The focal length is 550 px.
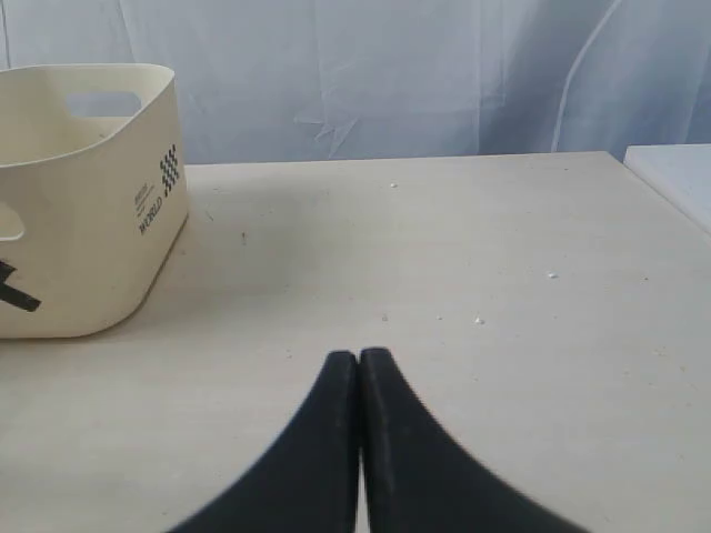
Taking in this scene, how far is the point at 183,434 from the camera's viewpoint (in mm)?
342

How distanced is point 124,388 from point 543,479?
273 mm

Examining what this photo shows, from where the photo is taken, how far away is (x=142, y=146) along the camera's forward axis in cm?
43.5

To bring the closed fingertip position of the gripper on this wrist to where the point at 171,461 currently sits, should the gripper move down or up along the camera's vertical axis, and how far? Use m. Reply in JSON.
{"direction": "down", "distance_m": 0.095}

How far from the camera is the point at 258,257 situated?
1.676 ft

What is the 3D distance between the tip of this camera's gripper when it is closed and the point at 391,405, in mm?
30

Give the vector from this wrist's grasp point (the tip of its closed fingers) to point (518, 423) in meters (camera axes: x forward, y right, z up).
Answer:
(0.226, 0.102, -0.079)

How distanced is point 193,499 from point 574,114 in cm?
72.6

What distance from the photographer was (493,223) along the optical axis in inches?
21.93

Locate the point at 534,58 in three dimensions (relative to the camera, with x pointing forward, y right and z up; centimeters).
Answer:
(75.6, 24.8, 25.5)

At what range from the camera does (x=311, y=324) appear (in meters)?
0.428

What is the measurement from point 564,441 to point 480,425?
0.164 ft

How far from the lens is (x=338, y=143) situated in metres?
0.815

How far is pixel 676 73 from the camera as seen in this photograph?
2.537ft

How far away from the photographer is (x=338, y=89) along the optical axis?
77.1 centimetres

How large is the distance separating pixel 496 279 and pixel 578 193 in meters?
0.204

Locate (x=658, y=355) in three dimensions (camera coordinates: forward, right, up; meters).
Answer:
(0.395, 0.217, -0.080)

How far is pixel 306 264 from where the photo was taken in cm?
49.9

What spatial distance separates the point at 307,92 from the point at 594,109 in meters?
0.417

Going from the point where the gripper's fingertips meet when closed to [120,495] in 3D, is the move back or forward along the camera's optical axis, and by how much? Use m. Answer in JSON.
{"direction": "forward", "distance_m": 0.187}

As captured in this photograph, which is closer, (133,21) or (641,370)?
(641,370)

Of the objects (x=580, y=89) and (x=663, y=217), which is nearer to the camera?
(x=663, y=217)

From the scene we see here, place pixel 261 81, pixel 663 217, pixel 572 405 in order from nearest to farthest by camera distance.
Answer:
pixel 572 405, pixel 663 217, pixel 261 81

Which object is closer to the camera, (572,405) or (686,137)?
(572,405)

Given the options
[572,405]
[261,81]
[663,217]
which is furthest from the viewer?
[261,81]

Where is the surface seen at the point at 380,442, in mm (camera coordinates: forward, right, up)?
(82, 4, -30)

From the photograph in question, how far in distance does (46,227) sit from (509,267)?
0.365 meters
